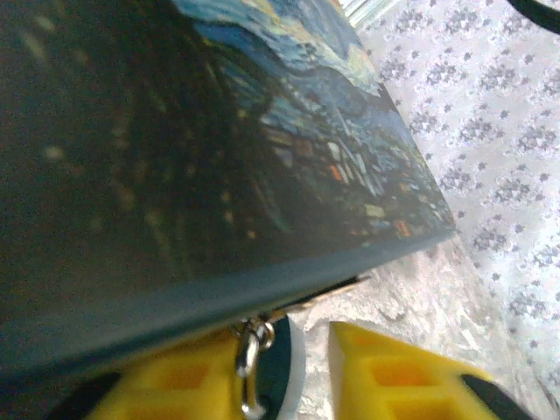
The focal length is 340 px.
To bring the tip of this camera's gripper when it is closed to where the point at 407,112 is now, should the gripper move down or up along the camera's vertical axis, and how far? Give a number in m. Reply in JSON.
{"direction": "up", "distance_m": 0.216}

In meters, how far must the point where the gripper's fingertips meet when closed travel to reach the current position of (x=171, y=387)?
0.038

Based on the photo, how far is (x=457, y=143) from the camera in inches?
23.18

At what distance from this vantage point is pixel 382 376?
2.70 inches

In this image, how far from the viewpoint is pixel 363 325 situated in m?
0.190

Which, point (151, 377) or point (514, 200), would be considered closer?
point (151, 377)

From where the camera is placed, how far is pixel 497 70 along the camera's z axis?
1.806ft

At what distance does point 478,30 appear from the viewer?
0.562 metres

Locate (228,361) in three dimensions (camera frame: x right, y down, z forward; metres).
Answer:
(-0.011, 0.030, 0.068)

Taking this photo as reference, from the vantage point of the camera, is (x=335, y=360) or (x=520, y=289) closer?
(x=335, y=360)

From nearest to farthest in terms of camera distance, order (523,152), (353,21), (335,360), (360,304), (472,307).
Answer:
(335,360) < (360,304) < (472,307) < (523,152) < (353,21)

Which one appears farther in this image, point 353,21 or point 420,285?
point 353,21

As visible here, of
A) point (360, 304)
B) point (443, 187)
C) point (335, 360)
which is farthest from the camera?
point (443, 187)

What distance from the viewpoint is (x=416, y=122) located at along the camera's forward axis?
62.2 centimetres

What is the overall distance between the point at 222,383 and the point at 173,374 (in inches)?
0.55

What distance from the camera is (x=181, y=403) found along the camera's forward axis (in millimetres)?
56

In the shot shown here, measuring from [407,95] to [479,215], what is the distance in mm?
249

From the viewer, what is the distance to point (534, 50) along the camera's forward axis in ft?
1.719

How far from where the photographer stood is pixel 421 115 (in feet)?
2.024

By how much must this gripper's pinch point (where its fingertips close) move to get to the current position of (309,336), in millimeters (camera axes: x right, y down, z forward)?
(10, 20, 57)

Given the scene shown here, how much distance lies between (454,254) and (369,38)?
0.444 metres

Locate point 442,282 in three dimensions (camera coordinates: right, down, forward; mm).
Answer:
(161, 73, 348)

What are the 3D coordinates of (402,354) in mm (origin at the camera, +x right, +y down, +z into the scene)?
(24, 30, 70)

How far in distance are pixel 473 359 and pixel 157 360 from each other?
0.333 metres

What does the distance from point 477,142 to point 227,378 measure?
627 mm

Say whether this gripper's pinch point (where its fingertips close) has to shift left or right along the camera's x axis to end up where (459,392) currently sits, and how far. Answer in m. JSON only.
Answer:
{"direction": "right", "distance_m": 0.028}

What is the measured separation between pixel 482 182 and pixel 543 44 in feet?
0.729
